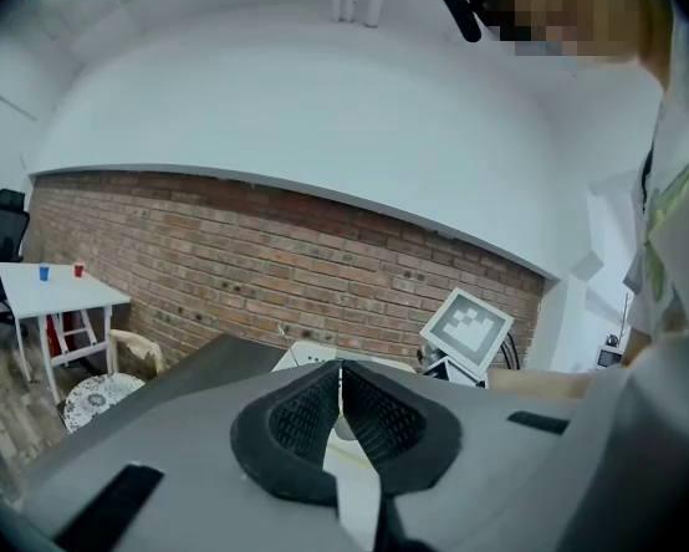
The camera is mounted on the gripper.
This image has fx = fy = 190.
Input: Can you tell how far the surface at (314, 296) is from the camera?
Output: 79.0cm
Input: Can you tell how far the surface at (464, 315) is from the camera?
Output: 15.8cm
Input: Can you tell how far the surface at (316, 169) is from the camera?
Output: 64.5cm
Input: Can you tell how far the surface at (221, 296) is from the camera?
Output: 73.8cm
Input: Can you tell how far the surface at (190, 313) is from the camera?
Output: 71.8cm
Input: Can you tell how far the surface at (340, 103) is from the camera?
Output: 63.9cm
